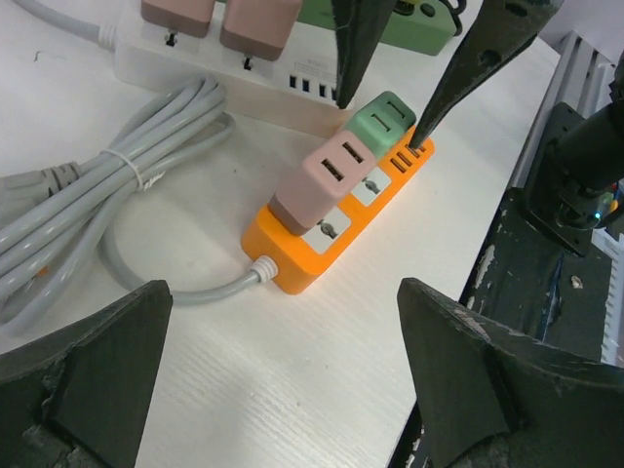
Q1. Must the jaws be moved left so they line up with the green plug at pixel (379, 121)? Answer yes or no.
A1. No.

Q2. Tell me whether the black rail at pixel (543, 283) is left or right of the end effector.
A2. Looks like right.

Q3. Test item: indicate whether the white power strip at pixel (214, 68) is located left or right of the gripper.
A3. I'd say left.

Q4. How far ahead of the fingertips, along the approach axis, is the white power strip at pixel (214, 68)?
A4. About 16.5 centimeters along the axis.

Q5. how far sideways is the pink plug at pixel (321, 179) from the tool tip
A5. Just about 1.7 centimeters right.

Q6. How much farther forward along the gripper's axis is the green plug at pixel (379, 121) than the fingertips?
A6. Approx. 11.0 centimeters.

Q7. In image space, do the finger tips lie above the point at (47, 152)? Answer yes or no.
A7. No.

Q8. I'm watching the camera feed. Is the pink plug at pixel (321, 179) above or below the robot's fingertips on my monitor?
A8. In the camera image, the pink plug at pixel (321, 179) is above the robot's fingertips.

